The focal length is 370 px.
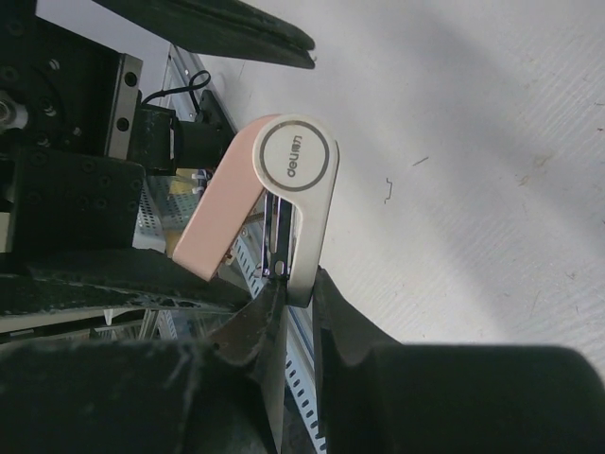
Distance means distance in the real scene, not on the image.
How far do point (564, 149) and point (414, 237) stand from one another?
0.345 ft

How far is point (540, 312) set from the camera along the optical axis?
0.198 metres

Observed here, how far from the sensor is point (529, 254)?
0.660 ft

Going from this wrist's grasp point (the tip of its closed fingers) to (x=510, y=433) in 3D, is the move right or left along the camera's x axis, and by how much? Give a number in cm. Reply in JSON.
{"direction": "right", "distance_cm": 1.8}

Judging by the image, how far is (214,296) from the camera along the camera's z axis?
5.09 inches

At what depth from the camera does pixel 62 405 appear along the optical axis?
0.099 ft

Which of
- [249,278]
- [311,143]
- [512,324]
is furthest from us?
[249,278]

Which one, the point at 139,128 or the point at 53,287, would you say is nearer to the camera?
the point at 53,287

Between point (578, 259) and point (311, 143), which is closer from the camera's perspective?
point (311, 143)

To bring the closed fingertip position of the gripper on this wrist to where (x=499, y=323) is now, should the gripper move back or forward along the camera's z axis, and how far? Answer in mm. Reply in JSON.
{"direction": "forward", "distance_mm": 67}

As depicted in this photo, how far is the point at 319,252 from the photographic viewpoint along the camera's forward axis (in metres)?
0.119

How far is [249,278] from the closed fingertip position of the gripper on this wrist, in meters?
0.338

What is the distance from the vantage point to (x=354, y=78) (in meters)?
0.303

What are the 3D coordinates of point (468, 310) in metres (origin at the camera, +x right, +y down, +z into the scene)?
(0.104, 0.051, 0.232)

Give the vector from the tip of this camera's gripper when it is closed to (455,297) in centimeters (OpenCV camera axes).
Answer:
(10.0, 2.6, 8.9)

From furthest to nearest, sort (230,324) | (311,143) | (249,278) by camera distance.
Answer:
1. (249,278)
2. (311,143)
3. (230,324)

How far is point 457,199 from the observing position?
23.4 cm

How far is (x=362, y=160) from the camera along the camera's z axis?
0.299 meters

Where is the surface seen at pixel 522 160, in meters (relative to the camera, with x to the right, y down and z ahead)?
(0.121, -0.038, 0.202)

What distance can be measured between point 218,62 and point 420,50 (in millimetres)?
347

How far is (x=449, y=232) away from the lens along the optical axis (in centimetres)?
24.0

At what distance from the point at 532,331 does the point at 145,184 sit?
0.820 metres

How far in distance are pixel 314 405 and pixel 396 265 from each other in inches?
7.52

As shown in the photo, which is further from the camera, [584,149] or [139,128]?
[139,128]

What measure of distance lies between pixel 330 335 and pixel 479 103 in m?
0.197

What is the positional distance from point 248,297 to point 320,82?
257 mm

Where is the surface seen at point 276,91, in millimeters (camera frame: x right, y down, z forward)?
(-30, -150, 398)
